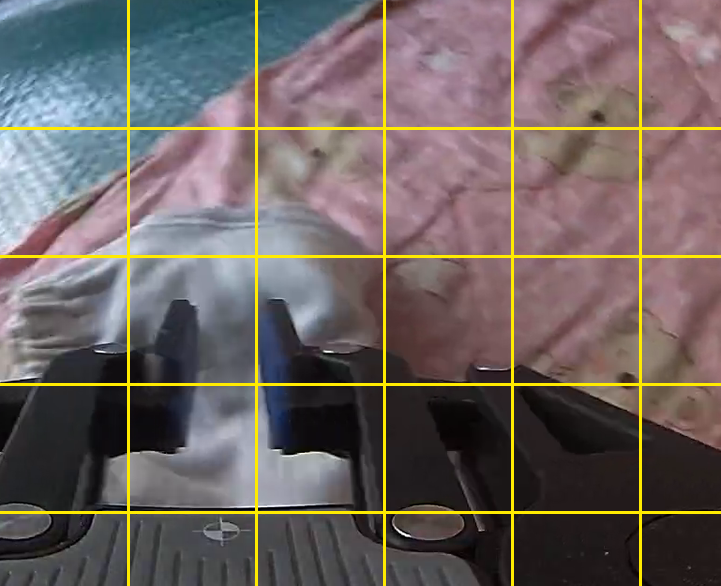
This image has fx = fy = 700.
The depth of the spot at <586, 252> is 25.1 centimeters.
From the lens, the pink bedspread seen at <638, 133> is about 27.6 centimeters away.
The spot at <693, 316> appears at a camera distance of 22.4 centimeters.
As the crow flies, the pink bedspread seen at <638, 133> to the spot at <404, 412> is 23.8 centimeters.
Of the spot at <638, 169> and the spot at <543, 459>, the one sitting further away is the spot at <638, 169>.
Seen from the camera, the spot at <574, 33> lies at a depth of 32.1 centimeters.
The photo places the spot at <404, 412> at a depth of 8.2 centimeters.
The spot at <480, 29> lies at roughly 33.7 centimeters from the camera.
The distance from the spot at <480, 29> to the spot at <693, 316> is 19.0 centimeters.
